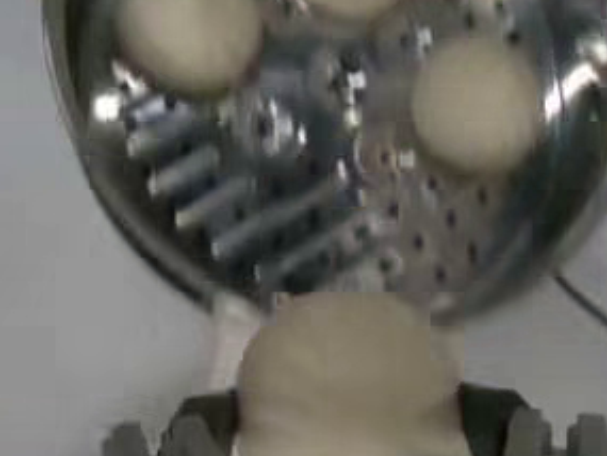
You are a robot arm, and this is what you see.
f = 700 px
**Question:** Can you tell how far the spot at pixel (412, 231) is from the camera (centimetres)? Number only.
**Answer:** 39.9

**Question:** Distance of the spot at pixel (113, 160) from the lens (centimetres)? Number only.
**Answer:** 37.6

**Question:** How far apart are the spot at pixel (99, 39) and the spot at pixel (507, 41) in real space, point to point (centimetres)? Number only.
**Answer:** 23.6

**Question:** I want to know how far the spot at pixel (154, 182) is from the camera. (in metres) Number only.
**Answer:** 0.379

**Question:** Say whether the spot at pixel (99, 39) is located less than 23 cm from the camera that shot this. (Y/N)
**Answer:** N

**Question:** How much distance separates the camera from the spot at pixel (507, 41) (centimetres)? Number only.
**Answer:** 42.2

